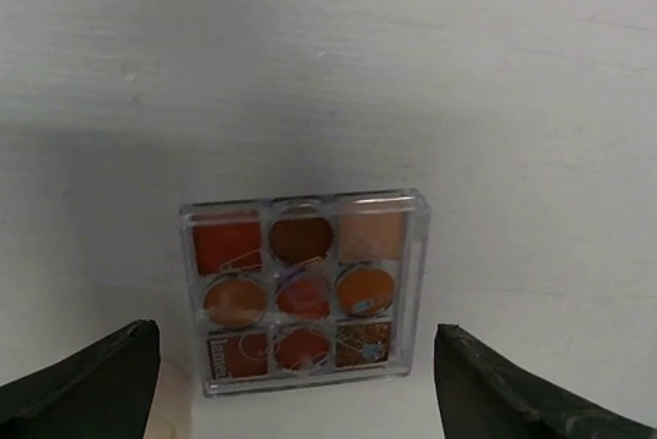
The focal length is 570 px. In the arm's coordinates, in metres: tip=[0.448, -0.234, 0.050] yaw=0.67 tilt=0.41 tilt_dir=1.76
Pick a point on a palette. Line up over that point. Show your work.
Palette: pixel (304, 284)
Spot straight below the gripper: (280, 285)
Gap right in the picture ≈ 0.007 m
Gap up in the picture ≈ -0.001 m
Picture right, in the arm's axes = (cos(yaw), sin(yaw)) = (cos(0.67), sin(0.67)) = (0.784, 0.621)
Picture up, in the arm's axes = (-sin(yaw), cos(yaw)) = (-0.621, 0.784)
Move = gap right × picture right + gap up × picture up = 0.007 × (0.784, 0.621) + (-0.001) × (-0.621, 0.784) = (0.006, 0.004) m
Target = tip + move = (0.448, -0.234) + (0.006, 0.004) = (0.454, -0.230) m
Distance to move = √(0.006² + 0.004²) = 0.007 m
Lined up to begin with (within 0.02 m)? 0.007 < 0.02, so yes
